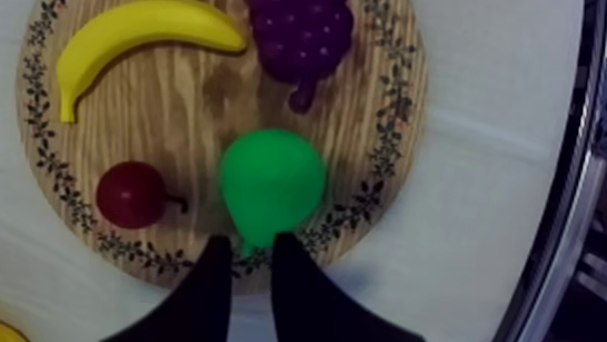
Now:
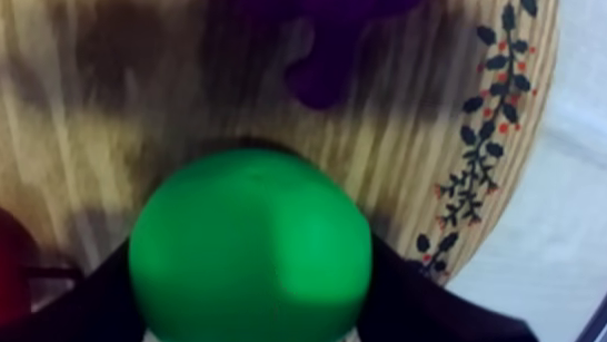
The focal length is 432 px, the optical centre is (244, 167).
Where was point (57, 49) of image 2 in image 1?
[193, 86]
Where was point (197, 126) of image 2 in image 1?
[254, 124]
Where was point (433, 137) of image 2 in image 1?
[362, 129]
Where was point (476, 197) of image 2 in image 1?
[390, 161]
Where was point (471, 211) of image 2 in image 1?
[389, 168]
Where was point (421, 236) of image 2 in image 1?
[363, 182]
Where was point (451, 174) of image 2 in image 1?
[374, 148]
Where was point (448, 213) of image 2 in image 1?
[376, 169]
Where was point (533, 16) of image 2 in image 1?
[409, 68]
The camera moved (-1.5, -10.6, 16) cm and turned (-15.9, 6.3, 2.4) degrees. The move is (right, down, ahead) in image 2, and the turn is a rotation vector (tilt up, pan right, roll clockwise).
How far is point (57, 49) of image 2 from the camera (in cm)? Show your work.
Same point in image 1: (193, 86)
Lens distortion: too large to triangulate
Depth by eye ≈ 13.1 cm
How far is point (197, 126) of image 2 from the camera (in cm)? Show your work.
Same point in image 1: (254, 124)
Lens distortion: small
Corrected for the turn = (254, 124) rotated by (15.9, -6.3, -2.4) degrees = (201, -4)
Shift in y = -4 − 126 = -130 px
Pixels from centre = -4 − 167 = -171 px
Depth = (focal length × move down − pixels from centre × move ahead) ÷ shift = (432 × (-10.6) − (-171) × 16) ÷ (-130) = (-4579.2 − (-2736)) ÷ (-130) = -1843.2 ÷ (-130) = 14.2 cm
